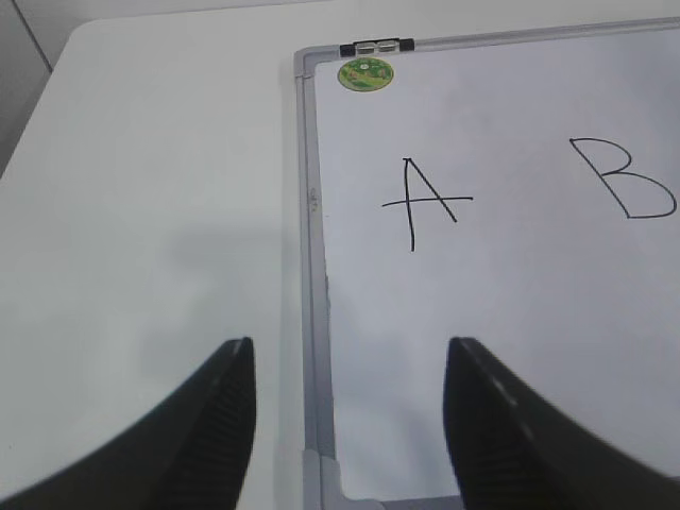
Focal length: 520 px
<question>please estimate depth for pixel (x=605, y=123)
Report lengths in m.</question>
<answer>around 0.472 m</answer>
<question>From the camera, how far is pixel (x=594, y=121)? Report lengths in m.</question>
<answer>around 0.475 m</answer>
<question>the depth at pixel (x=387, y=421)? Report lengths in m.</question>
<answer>around 0.322 m</answer>
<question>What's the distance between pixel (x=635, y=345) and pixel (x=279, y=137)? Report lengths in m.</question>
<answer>around 0.332 m</answer>
